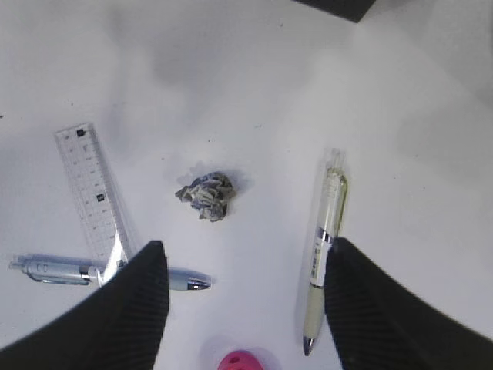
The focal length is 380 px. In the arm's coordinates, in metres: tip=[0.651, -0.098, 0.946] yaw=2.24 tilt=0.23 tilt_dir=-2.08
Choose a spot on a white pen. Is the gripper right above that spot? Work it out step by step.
White pen: pixel (334, 186)
Where the gripper would land: (259, 160)
Error right in the picture: about 0.052 m
Error up in the picture: about -0.016 m
Picture right, in the arm's axes = (cos(yaw), sin(yaw)) = (cos(2.24), sin(2.24)) = (-0.620, 0.784)
Picture up, in the arm's axes = (-sin(yaw), cos(yaw)) = (-0.784, -0.620)
Move = error right * picture right + error up * picture up = 0.052 * (-0.620, 0.784) + (-0.016) * (-0.784, -0.620) = (-0.020, 0.051) m
Goal = tip + move = (0.651, -0.098) + (-0.020, 0.051) = (0.631, -0.047) m
Distance to move = sqrt((-0.020)^2 + 0.051^2) = 0.055 m
Lined up (within 0.02 m)? 0.055 >= 0.02, so no
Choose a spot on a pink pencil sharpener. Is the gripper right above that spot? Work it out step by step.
Pink pencil sharpener: pixel (239, 358)
Where the gripper would land: (259, 160)
Error right in the picture: about -0.012 m
Error up in the picture: about -0.142 m
Picture right, in the arm's axes = (cos(yaw), sin(yaw)) = (cos(2.24), sin(2.24)) = (-0.620, 0.784)
Picture up, in the arm's axes = (-sin(yaw), cos(yaw)) = (-0.784, -0.620)
Move = error right * picture right + error up * picture up = -0.012 * (-0.620, 0.784) + (-0.142) * (-0.784, -0.620) = (0.119, 0.079) m
Goal = tip + move = (0.651, -0.098) + (0.119, 0.079) = (0.770, -0.019) m
Distance to move = sqrt(0.119^2 + 0.079^2) = 0.143 m
Lined up (within 0.02 m)? 0.143 >= 0.02, so no
